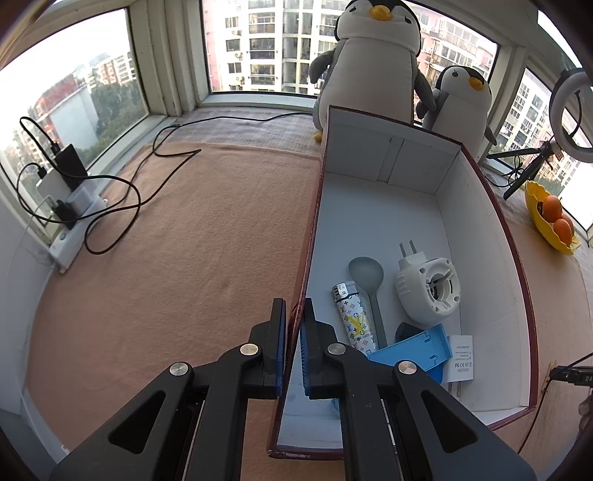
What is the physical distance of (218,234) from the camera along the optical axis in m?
0.247

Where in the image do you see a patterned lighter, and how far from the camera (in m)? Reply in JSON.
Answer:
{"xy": [353, 320], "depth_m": 0.188}

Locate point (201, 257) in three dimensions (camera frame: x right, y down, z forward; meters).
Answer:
(-0.097, 0.012, 0.230)

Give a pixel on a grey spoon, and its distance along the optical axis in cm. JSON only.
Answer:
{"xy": [366, 281], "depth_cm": 21.6}

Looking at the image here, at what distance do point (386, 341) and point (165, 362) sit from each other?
0.206 meters

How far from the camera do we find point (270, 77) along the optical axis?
3.427 feet

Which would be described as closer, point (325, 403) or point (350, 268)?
point (325, 403)

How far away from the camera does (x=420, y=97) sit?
0.939 ft

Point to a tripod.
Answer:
(571, 110)

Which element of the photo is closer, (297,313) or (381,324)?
(297,313)

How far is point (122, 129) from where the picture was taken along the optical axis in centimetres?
34.3

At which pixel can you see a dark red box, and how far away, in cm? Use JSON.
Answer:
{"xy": [309, 236], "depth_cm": 12.8}

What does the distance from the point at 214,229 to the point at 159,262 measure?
0.075 metres

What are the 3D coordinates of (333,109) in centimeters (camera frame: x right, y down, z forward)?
(4.8, -16.1, 23.1)

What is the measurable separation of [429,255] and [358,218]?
100mm

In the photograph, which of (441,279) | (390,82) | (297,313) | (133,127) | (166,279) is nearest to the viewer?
(297,313)

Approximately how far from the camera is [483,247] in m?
0.176

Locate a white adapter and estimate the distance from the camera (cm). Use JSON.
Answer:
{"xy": [461, 357], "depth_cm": 15.1}

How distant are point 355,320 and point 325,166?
21.3cm

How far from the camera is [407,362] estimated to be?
6.7cm

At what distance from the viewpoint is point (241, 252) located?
0.772 feet

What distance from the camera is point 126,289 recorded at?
203 millimetres
